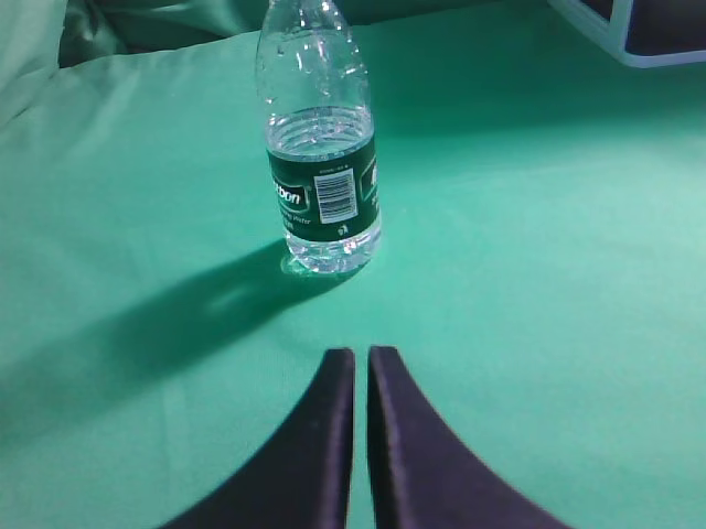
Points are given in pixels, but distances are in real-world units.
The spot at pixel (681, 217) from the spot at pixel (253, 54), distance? Around 48.8 cm
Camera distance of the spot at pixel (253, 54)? Around 64.1 cm
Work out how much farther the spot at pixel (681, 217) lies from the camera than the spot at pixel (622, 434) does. Around 10.3 cm
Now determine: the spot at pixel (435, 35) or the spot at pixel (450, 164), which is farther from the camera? The spot at pixel (435, 35)
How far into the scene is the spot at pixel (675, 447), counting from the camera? Around 22.5 cm
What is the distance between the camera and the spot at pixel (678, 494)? Around 21.1 cm
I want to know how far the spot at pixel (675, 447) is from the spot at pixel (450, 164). Around 24.6 cm
